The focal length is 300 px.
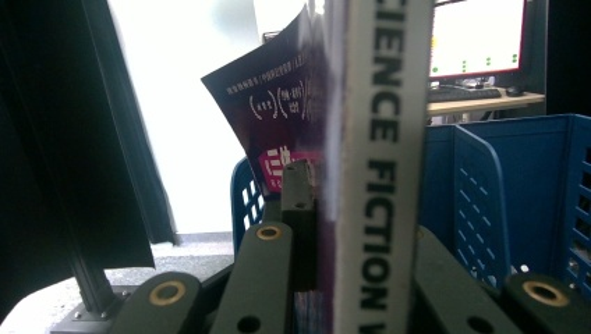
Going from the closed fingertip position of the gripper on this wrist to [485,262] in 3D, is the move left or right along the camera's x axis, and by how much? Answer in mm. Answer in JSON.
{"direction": "right", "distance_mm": 120}

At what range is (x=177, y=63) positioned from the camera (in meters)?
1.644

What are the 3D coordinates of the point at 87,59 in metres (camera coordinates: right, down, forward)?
(-0.808, -0.419, 1.168)

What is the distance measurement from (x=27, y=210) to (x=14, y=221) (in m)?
0.055

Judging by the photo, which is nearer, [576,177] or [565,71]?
[576,177]

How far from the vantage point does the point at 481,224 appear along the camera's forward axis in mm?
206

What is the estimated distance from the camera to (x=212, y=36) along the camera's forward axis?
62.69 inches

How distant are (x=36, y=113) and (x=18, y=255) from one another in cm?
57.8

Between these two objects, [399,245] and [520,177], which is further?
[520,177]

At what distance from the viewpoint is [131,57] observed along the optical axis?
165.4 centimetres

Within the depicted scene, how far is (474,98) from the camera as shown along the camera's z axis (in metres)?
1.413

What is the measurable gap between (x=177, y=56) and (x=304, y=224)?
178.7cm

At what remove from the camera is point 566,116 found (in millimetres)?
234

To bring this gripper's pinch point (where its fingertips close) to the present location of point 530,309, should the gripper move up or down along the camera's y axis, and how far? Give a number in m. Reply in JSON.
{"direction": "down", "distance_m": 0.018}

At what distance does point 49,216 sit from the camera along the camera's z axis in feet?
4.245

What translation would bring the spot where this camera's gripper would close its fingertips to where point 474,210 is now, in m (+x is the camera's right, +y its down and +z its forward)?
(0.120, 0.025, 0.104)

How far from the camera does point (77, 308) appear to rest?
4.638 feet

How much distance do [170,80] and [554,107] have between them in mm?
1773

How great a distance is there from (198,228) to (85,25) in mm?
1226

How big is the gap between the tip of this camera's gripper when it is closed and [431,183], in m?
0.188

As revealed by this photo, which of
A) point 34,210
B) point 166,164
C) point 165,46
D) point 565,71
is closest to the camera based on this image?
point 565,71

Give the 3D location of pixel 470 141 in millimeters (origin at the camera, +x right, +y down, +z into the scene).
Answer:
(124, -18, 213)

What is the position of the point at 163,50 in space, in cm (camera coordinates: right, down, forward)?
(-70.9, -62.8, 163.2)

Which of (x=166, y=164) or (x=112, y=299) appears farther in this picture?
(x=166, y=164)

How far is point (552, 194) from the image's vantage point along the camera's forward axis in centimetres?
25.2

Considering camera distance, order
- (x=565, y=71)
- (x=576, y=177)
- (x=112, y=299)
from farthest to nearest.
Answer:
1. (x=112, y=299)
2. (x=565, y=71)
3. (x=576, y=177)

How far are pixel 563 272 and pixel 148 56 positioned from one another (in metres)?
1.863
